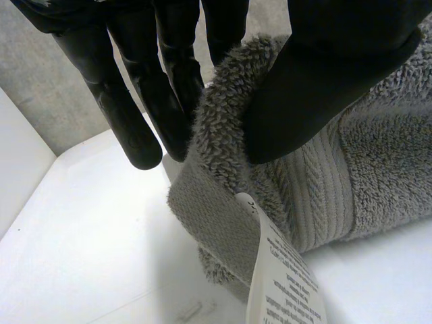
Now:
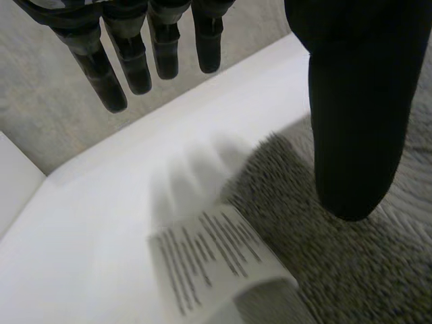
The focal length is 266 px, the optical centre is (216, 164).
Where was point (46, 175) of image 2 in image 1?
[56, 156]
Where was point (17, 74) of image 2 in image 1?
[42, 73]
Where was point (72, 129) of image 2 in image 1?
[81, 120]
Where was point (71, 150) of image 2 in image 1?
[78, 137]
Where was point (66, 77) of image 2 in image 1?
[81, 79]
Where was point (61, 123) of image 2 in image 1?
[73, 115]
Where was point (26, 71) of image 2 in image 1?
[50, 71]
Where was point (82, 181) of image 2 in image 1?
[92, 160]
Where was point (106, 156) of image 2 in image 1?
[110, 143]
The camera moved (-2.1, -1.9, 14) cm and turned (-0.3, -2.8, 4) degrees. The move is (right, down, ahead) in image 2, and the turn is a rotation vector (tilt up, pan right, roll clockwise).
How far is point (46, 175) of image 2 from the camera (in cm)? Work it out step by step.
In image 1: (56, 156)
Lens distortion: small
With the camera's turn undone = (56, 156) rotated by (0.3, 2.8, -4) degrees = (73, 165)
Shift in x = 73 - 46 = 27 px
Pixels from centre = 73 - 216 = -143 px
Depth = (focal length * move right - pixels from centre * move ahead) / shift = (266 * (-2.1) - (-143) * 14) / 27 = (-558.6 - (-2002)) / 27 = 1443.4 / 27 = 53.5 cm
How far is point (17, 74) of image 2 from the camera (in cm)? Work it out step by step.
In image 1: (42, 73)
Lens distortion: small
With the camera's turn undone = (42, 73) rotated by (0.3, 2.8, -4) degrees = (54, 86)
Shift in x = 54 - 17 = 37 px
Pixels from centre = 54 - 216 = -162 px
Depth = (focal length * move right - pixels from centre * move ahead) / shift = (266 * (-2.1) - (-162) * 14) / 37 = (-558.6 - (-2268)) / 37 = 1709.4 / 37 = 46.2 cm
